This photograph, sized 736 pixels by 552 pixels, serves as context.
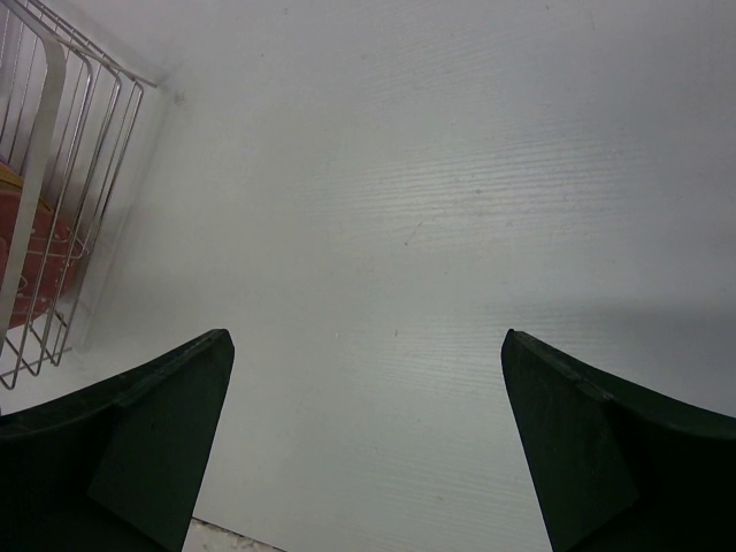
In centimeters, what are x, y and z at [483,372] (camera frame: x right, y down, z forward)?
(8.2, 6.7, 31.2)

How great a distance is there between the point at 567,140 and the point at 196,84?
325mm

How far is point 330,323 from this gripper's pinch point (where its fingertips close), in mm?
223

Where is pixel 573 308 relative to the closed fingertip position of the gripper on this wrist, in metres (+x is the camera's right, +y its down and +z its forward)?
(0.130, 0.001, 0.130)

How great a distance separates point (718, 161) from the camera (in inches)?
9.30

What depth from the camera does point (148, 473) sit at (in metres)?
0.094

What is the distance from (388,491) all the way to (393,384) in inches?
3.57

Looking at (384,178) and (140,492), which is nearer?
(140,492)

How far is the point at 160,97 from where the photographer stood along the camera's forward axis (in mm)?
438

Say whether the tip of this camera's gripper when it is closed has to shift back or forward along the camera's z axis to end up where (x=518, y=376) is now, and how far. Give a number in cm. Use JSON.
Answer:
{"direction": "back", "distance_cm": 1.8}

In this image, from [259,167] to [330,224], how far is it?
87 mm

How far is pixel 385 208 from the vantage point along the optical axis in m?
0.334

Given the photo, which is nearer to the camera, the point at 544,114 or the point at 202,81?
the point at 544,114

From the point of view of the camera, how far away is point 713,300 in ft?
0.801

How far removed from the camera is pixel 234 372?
0.431 meters

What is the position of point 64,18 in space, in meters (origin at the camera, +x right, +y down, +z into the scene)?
(-0.332, -0.284, 0.498)

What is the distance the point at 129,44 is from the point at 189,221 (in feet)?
0.633

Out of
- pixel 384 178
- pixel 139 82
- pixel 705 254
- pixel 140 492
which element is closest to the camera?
pixel 140 492

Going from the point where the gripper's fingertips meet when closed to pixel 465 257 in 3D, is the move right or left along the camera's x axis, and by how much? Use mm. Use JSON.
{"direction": "right", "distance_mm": 69}

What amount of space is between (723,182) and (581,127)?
0.257 ft

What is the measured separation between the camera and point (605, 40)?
254 mm

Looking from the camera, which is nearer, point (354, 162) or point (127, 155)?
point (354, 162)

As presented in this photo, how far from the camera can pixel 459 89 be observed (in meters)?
0.298

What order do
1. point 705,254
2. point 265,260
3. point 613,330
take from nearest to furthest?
1. point 705,254
2. point 613,330
3. point 265,260

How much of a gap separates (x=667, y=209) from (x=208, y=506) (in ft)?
1.608

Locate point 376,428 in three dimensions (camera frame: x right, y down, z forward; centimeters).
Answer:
(1.0, 12.3, 36.0)

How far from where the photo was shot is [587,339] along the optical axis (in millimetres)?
277
